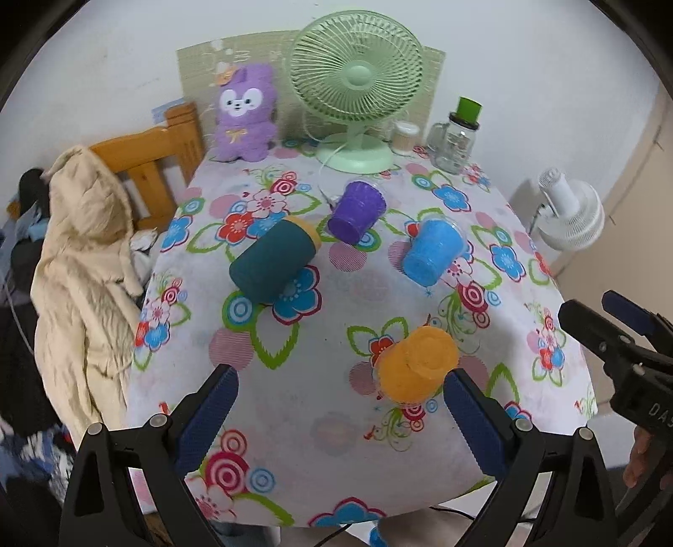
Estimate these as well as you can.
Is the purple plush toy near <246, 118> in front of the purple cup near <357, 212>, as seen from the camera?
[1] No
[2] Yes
[1]
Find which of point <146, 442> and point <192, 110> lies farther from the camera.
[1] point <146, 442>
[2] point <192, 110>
[2]
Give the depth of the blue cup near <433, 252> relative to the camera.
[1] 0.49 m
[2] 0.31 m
[2]
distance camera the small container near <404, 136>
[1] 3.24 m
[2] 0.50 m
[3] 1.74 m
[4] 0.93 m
[2]
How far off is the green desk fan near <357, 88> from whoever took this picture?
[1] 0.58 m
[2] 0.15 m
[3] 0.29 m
[3]
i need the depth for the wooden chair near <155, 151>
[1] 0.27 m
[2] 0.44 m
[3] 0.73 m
[2]
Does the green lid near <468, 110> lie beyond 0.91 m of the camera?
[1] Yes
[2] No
[2]
